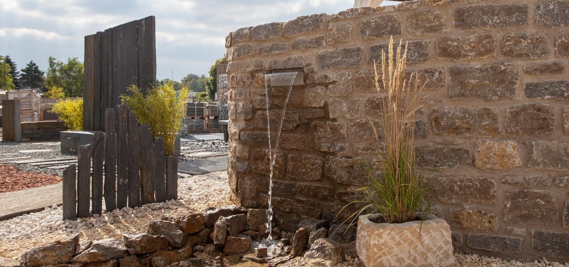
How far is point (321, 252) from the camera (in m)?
2.809
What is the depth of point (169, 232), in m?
3.172
